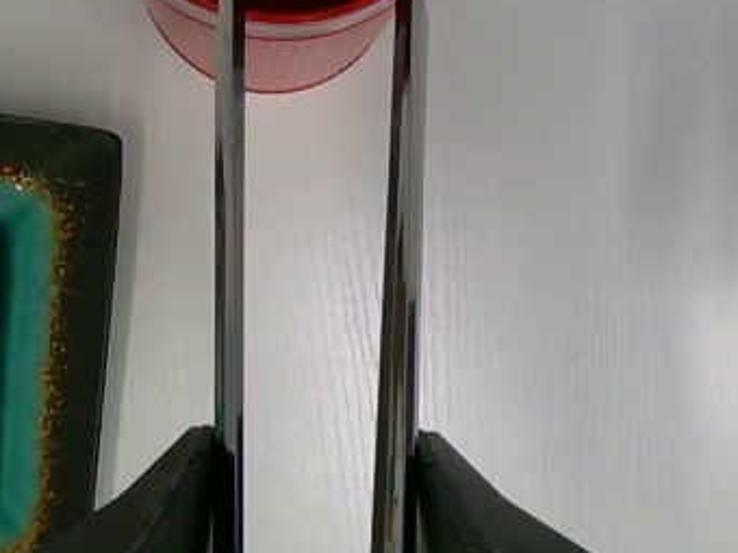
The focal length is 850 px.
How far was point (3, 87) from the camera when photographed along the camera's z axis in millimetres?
337

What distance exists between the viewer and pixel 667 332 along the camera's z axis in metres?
0.39

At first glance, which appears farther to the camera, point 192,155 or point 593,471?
point 593,471

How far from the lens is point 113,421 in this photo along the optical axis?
1.169ft

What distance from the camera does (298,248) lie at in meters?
0.36

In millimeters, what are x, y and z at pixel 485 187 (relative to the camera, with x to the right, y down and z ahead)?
(49, -38, 371)

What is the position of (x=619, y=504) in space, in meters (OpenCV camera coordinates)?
(0.118, 0.107, 0.395)

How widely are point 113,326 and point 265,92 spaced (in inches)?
4.56

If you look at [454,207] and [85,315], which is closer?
[85,315]

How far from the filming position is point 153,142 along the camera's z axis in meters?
0.35

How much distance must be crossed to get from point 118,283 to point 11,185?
0.06m

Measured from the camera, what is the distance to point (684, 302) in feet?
1.28

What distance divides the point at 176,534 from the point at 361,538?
0.29 m

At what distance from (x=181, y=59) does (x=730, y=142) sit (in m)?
0.24

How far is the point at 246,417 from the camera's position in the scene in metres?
0.36

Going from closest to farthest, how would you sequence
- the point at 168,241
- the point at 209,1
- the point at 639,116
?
the point at 209,1 → the point at 168,241 → the point at 639,116

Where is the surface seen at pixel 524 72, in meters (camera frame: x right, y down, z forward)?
(0.065, -0.086, 0.368)

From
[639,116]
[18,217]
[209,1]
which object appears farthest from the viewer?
[639,116]

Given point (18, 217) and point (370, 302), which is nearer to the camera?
point (18, 217)

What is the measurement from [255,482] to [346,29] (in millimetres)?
214

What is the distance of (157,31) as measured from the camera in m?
0.34

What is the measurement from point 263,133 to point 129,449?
14.7 cm

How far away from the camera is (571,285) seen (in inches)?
15.00
